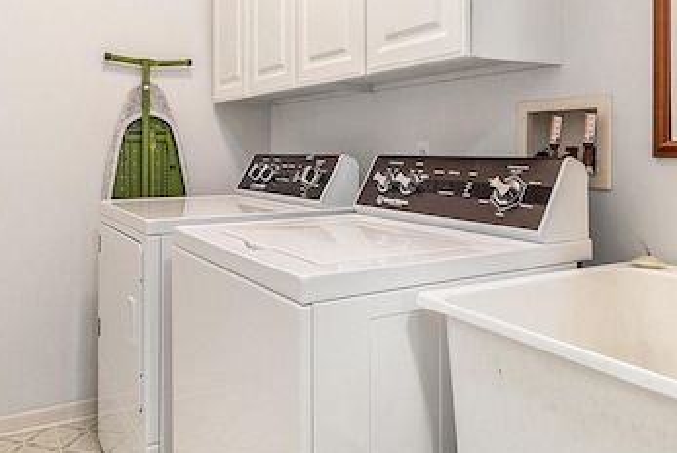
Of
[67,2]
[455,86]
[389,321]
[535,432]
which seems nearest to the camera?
[535,432]

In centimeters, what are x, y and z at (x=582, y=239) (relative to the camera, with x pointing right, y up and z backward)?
(56, -2, -142)

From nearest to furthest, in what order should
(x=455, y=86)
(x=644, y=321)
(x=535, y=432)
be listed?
(x=535, y=432) → (x=644, y=321) → (x=455, y=86)

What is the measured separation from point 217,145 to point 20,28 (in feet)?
3.45

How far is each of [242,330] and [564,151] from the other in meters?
1.00

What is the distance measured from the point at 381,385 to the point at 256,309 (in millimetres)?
267

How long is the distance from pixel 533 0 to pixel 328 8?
26.4 inches

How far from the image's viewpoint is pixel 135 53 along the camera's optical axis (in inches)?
100

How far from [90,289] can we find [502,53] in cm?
201

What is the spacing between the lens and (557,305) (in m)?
1.25

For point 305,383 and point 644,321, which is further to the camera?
point 644,321

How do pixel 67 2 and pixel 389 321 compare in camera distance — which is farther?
pixel 67 2

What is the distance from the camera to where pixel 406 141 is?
6.99 ft

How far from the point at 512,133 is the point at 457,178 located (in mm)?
248

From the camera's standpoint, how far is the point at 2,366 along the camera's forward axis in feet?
7.79

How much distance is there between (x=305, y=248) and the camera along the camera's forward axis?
1265mm

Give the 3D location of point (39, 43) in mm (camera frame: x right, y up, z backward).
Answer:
(-1311, 797, -2296)

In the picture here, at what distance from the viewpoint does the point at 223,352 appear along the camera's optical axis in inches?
49.4

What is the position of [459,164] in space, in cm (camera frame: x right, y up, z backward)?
(33, 18, -166)

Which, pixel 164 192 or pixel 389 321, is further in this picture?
pixel 164 192

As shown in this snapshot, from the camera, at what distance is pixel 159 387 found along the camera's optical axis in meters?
1.72

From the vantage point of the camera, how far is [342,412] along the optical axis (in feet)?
3.44

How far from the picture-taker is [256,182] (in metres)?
2.52
